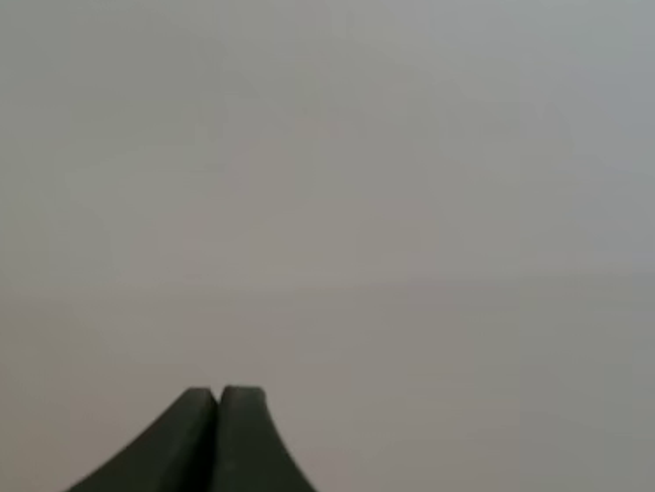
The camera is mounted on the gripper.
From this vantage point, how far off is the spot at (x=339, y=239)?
Estimated at 33.4 centimeters.
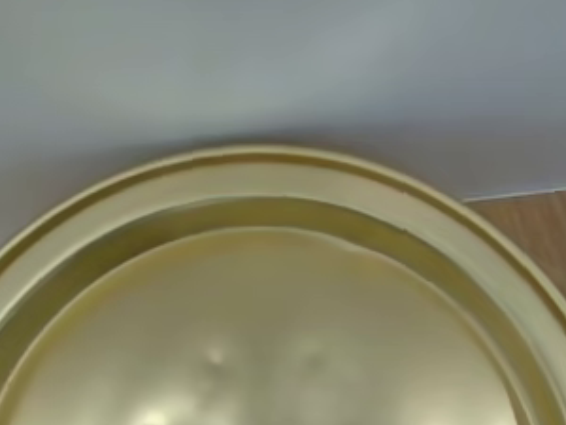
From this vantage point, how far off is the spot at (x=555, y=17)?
Estimated at 14.6 centimeters.
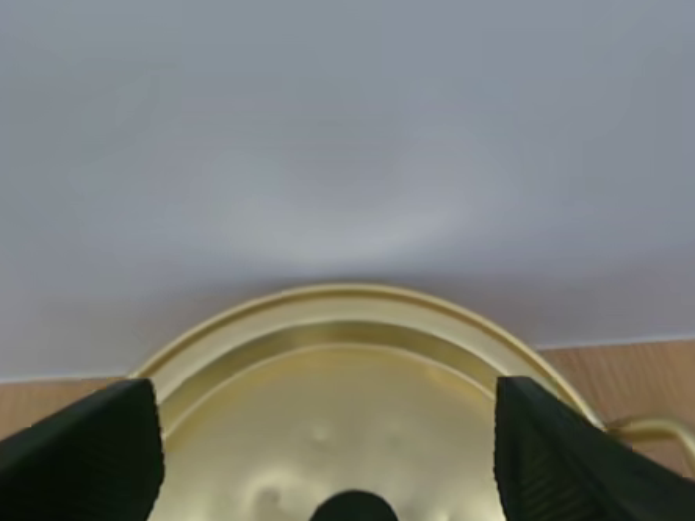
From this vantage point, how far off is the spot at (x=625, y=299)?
Estimated at 24.0 centimeters.
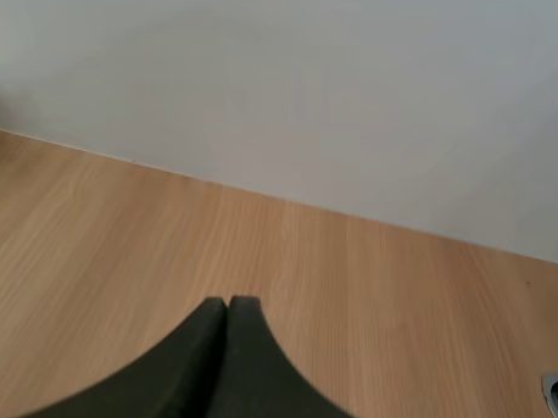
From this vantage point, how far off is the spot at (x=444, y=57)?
Estimated at 49.3 centimeters.
